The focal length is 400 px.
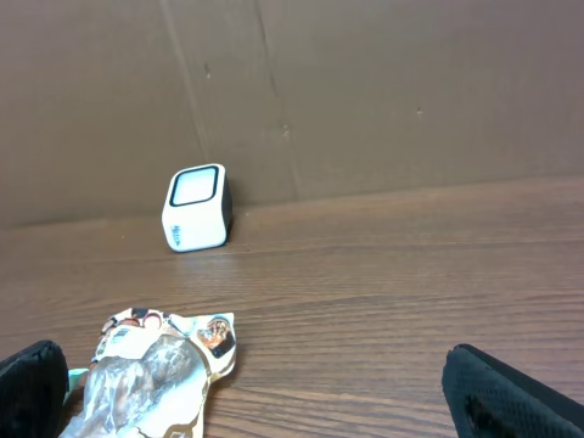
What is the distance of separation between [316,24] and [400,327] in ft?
1.32

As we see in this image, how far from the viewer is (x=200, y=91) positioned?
611 mm

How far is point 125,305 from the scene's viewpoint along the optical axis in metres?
0.47

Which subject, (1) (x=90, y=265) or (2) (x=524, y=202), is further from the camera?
(1) (x=90, y=265)

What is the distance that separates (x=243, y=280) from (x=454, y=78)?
374 mm

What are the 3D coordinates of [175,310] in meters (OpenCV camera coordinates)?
(-0.132, 0.104, 0.437)

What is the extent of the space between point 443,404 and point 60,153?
2.500 feet

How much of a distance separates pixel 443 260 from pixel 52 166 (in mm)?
732

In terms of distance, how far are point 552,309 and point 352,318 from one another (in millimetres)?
163

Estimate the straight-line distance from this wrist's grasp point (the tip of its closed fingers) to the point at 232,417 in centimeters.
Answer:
24.0

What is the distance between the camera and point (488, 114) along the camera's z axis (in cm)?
53.9

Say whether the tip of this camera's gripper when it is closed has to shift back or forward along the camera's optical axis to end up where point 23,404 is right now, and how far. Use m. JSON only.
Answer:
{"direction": "back", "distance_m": 0.020}

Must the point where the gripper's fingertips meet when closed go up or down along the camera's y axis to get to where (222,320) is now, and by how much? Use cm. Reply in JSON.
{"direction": "down", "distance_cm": 5.8}

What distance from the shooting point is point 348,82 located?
1.826ft

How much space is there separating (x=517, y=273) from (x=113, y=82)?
63.2cm

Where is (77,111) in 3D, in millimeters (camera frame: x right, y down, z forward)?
(-388, -195, 679)

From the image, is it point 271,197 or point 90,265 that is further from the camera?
point 271,197

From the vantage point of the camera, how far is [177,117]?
2.098 feet

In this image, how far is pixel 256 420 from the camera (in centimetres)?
29.4

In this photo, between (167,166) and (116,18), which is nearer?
(116,18)

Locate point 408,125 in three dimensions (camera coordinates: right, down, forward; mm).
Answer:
(161, -131, 567)

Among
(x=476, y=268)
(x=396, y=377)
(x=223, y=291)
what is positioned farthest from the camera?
(x=223, y=291)

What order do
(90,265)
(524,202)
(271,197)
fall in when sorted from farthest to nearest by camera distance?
(271,197)
(90,265)
(524,202)

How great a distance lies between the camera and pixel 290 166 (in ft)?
2.08

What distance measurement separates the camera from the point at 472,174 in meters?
0.58

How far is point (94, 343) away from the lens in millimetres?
411

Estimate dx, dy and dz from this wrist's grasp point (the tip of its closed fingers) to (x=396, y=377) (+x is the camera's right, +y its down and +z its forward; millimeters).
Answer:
(87, 87, 214)
